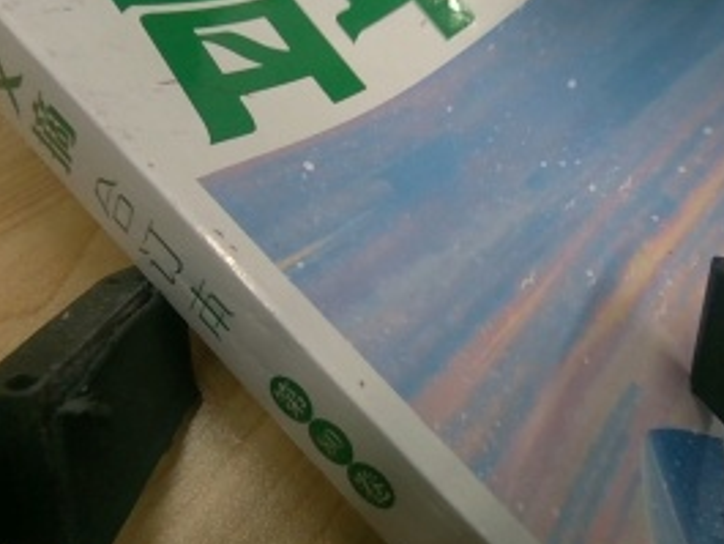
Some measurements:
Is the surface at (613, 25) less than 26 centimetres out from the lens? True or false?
true
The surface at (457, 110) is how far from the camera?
10.3 centimetres
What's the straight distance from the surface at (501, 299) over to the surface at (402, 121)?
3.4 centimetres
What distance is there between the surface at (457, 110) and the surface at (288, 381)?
6.0 centimetres
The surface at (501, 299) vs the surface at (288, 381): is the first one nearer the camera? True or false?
false
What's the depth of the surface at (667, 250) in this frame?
10.0 centimetres
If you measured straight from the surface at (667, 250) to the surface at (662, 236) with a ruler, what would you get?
0.3 centimetres
